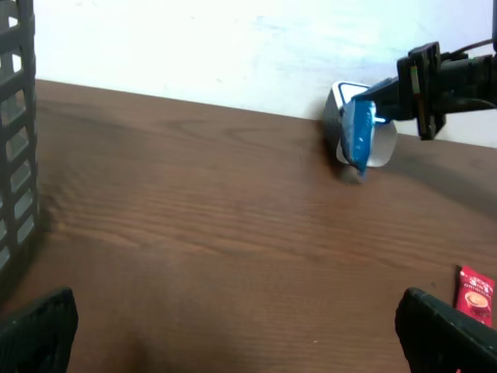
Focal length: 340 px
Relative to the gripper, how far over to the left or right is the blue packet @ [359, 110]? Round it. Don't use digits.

right by sixteen centimetres

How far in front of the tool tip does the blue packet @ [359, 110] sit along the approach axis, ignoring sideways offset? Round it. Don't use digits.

thirty-five centimetres

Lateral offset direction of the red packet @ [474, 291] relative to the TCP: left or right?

right

